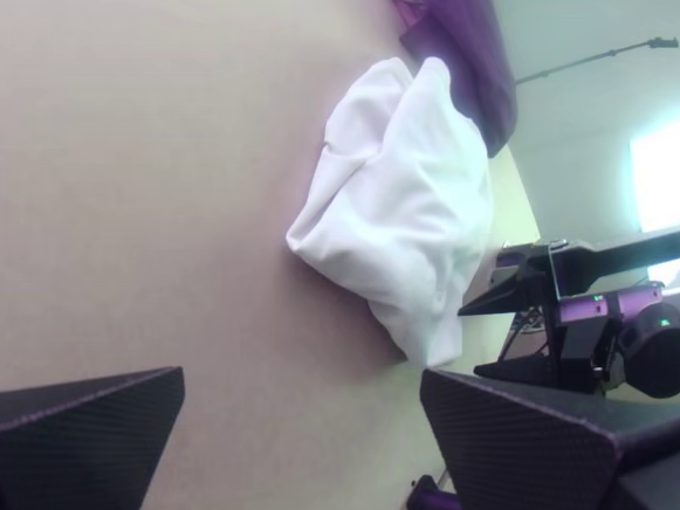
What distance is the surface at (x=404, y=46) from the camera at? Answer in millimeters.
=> 495 mm
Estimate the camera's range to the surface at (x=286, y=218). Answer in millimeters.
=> 303 mm
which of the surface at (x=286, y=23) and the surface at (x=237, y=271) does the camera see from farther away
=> The surface at (x=286, y=23)
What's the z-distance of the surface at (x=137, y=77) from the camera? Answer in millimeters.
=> 229 mm
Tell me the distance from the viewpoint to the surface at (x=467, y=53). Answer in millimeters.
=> 474 mm
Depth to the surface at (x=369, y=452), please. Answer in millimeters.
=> 329 mm
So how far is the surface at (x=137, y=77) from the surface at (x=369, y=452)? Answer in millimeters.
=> 352 mm
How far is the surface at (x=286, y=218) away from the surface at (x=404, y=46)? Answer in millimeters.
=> 347 mm
